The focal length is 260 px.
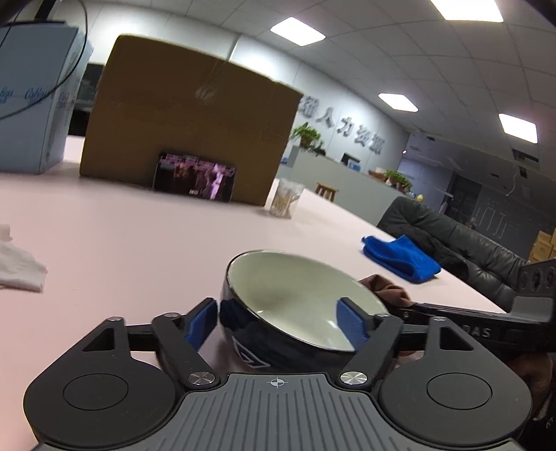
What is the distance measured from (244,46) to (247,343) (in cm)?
461.5

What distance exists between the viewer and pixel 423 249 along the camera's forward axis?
1564 millimetres

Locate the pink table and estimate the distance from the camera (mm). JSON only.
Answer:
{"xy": [122, 250], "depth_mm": 228}

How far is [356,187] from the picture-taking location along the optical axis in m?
3.412

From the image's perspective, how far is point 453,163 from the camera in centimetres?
525.1

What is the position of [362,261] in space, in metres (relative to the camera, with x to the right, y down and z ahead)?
(0.157, 0.041, 0.470)

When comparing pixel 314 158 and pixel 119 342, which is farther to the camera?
pixel 314 158

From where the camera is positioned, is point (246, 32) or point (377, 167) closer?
point (246, 32)

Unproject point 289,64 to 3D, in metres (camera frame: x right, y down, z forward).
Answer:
(0.185, -3.106, 3.830)

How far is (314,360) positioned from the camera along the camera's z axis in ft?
0.349

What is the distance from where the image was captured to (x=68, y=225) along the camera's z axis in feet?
0.731

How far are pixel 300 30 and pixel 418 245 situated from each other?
10.427 feet

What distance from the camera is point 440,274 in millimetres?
589

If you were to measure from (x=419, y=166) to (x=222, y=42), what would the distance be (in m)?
5.462

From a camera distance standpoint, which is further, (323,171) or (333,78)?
(333,78)

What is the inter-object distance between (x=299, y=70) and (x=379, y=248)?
15.095ft

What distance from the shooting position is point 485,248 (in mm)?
1395

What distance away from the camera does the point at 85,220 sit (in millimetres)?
248
